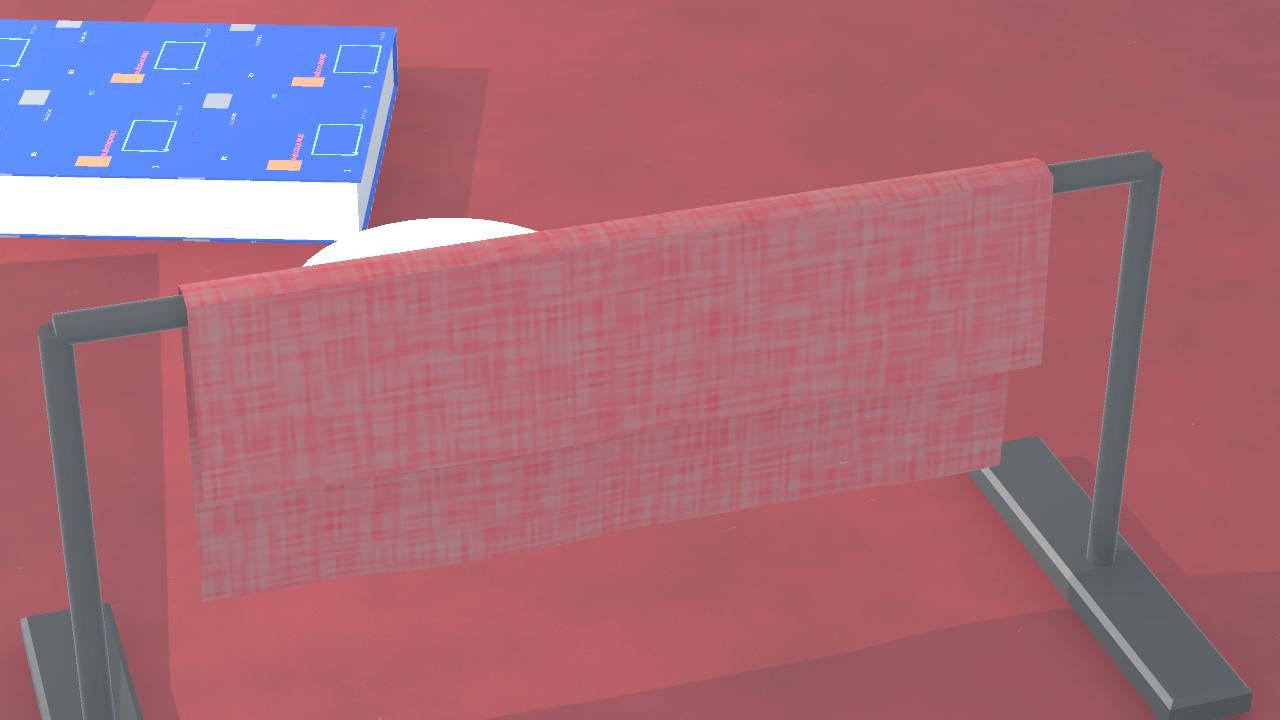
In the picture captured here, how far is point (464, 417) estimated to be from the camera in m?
0.829

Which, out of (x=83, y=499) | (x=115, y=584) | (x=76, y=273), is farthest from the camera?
(x=76, y=273)

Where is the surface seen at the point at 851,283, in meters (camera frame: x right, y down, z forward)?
(0.065, -0.024, 0.852)

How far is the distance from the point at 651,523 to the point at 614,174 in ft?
1.146

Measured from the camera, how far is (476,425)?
0.832m

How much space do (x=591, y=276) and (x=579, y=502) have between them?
95 mm

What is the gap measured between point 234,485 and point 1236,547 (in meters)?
0.373

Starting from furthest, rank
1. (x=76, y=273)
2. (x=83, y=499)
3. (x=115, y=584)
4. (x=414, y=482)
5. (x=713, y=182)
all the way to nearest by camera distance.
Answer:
1. (x=713, y=182)
2. (x=76, y=273)
3. (x=115, y=584)
4. (x=414, y=482)
5. (x=83, y=499)

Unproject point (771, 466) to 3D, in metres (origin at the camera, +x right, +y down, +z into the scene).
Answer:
(0.043, 0.035, 0.904)

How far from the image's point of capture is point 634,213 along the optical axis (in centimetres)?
119.2

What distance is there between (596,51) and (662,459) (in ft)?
1.573

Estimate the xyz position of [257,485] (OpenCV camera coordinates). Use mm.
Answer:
(-113, 37, 819)

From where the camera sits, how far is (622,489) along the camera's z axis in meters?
0.890

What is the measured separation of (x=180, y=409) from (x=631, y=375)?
0.273 metres

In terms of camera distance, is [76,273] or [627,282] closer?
[627,282]

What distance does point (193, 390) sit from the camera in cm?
81.7

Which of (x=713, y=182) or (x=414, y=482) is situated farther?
(x=713, y=182)

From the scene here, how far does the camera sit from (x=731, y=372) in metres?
0.853

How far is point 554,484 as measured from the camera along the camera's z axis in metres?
0.878

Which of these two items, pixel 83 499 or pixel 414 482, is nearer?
pixel 83 499

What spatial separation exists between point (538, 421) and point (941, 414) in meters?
0.150

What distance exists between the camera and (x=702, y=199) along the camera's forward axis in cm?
120.4

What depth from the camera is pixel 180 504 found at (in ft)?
3.278
